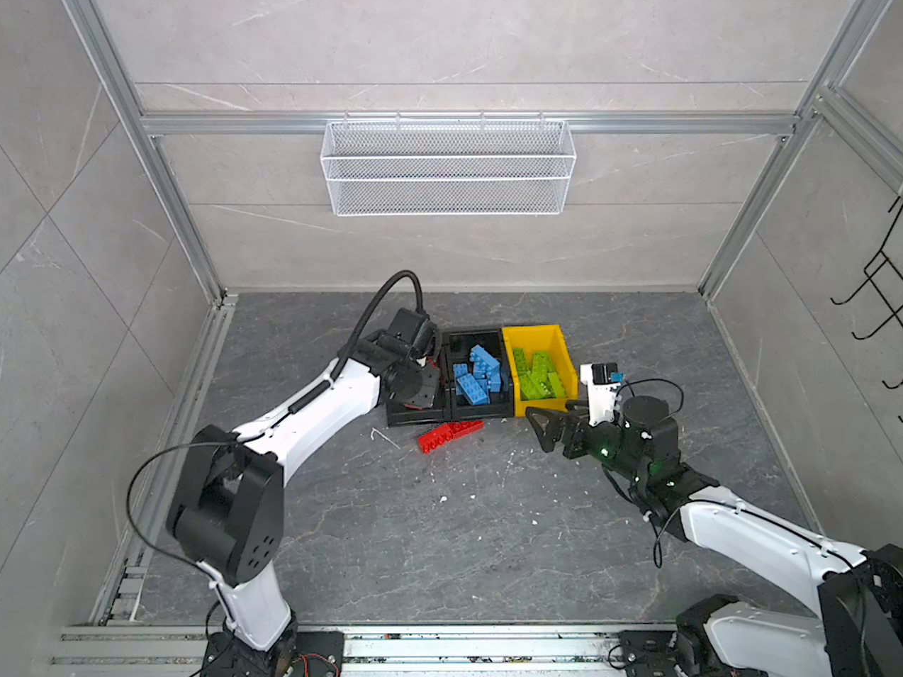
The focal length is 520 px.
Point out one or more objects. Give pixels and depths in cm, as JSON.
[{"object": "green long lego brick", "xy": [540, 363], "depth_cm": 105.1}, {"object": "green lego brick", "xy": [534, 385], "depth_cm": 103.4}, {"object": "green lego brick", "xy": [556, 387], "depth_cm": 101.9}, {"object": "blue long lego brick", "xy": [478, 397], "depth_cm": 99.7}, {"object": "white wire mesh basket", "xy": [368, 174], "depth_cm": 90.3}]
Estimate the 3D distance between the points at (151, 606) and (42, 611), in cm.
13.9
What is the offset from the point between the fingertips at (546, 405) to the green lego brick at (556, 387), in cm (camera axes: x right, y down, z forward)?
5.4, -1.4, 16.4
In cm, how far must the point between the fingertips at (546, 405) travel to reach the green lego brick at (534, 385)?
18.0
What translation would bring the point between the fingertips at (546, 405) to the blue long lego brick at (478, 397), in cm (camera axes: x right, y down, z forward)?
-10.1, 0.3, 14.2
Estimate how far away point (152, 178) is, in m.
1.00
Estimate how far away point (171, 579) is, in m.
0.83
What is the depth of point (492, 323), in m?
1.17
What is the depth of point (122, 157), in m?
0.92
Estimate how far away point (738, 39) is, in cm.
84.7
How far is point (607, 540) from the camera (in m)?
0.86
